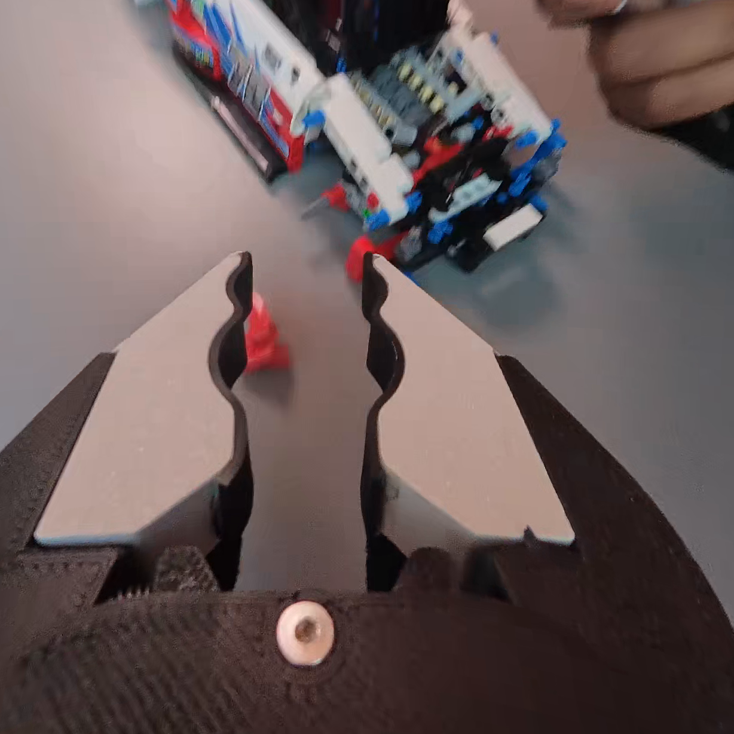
the point at (205, 483) depth from viewpoint ... 70 mm.
range the point at (418, 115) to the point at (205, 483) ... 189 mm.
farther from lens, the point at (434, 608) or the point at (534, 155) ... The point at (534, 155).
